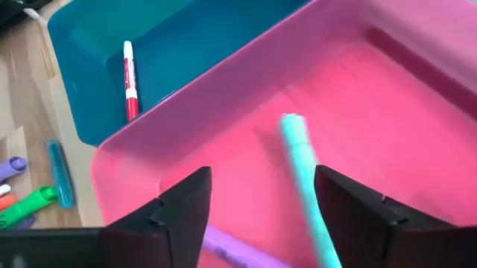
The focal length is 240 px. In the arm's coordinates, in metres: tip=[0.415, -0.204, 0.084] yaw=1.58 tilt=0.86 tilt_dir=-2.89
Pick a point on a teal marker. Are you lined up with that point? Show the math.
Teal marker: at (305, 181)
Going straight down, the gripper lands at: (288, 207)
Error right in the image ~ 0.015 m
Error up in the image ~ 0.018 m
Image right, in the arm's axes = (cos(yaw), sin(yaw)) = (cos(1.58), sin(1.58)) = (-0.009, 1.000)
Image up, in the arm's axes = (-sin(yaw), cos(yaw)) = (-1.000, -0.009)
Move = error right * image right + error up * image up = 0.015 * (-0.009, 1.000) + 0.018 * (-1.000, -0.009) = (-0.018, 0.015) m
Goal = tip + move = (0.415, -0.204) + (-0.018, 0.015) = (0.397, -0.189) m
Length of the move = sqrt((-0.018)**2 + 0.015**2) = 0.023 m
Lined up (within 0.02 m)? 0.023 >= 0.02, so no
